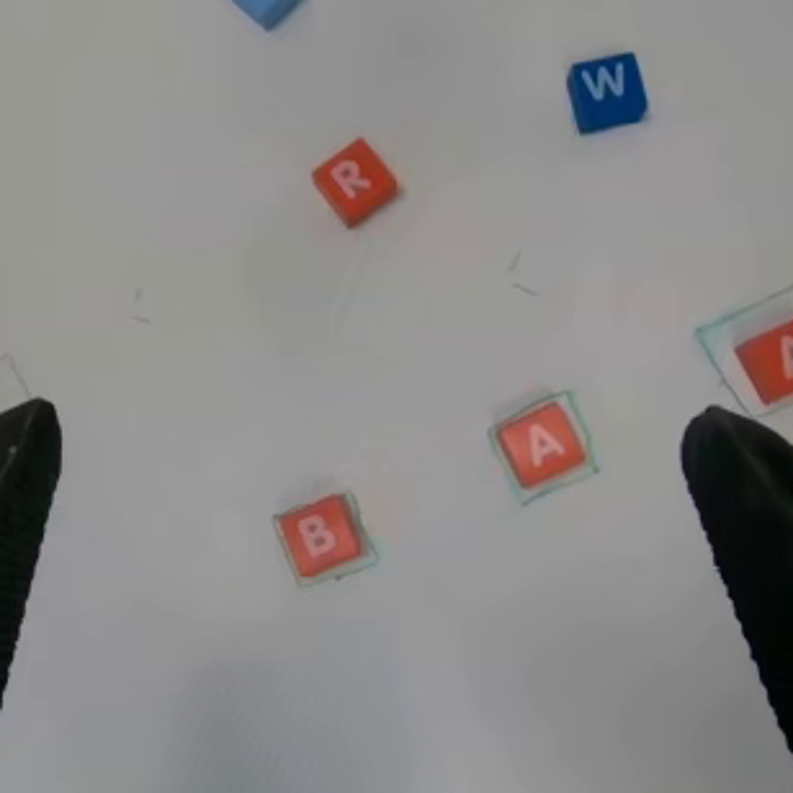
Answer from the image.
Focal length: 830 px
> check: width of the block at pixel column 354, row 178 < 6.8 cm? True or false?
True.
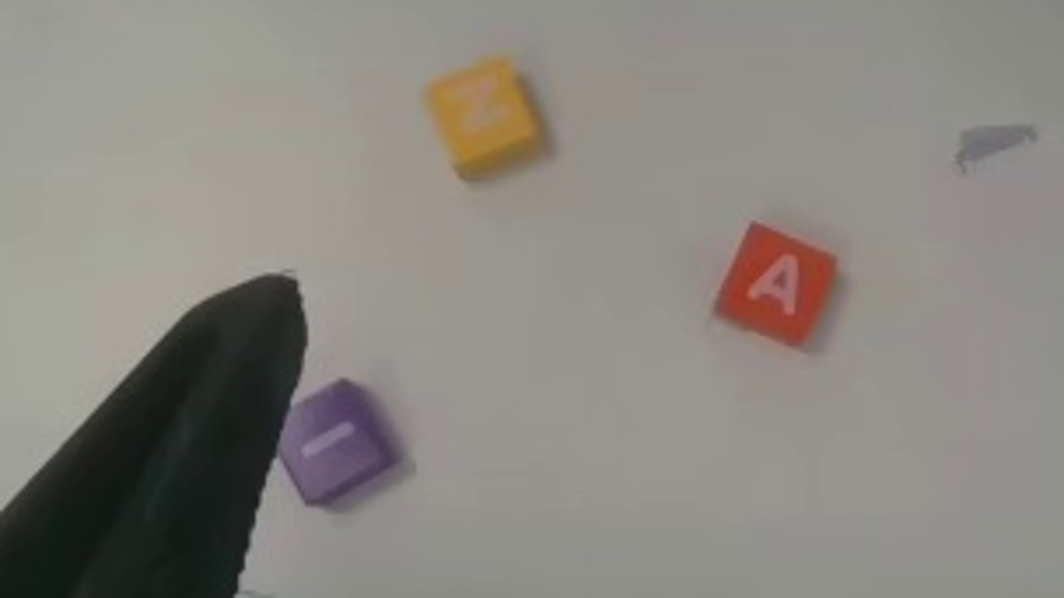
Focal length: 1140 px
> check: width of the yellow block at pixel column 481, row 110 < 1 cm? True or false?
False.
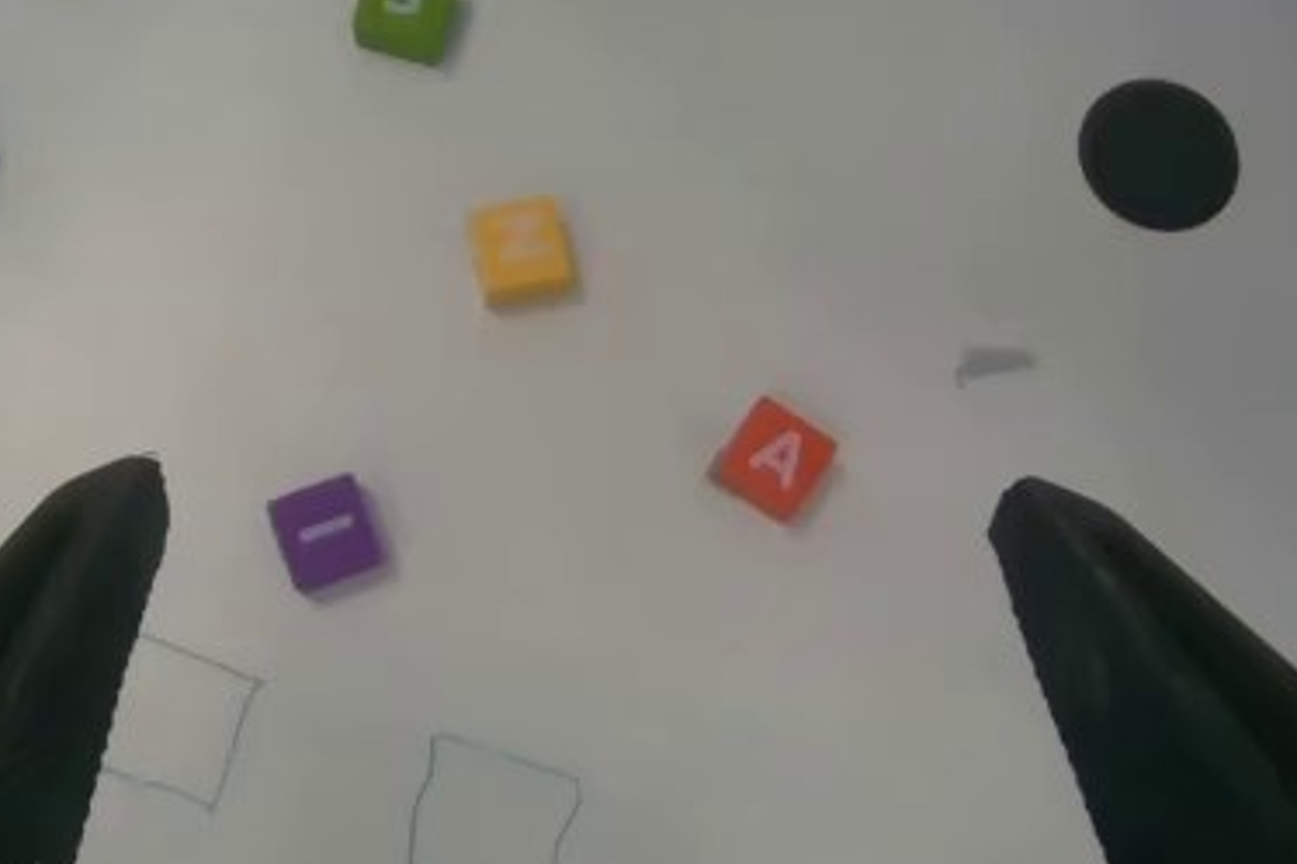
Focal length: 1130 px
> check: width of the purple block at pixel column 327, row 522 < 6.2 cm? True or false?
True.
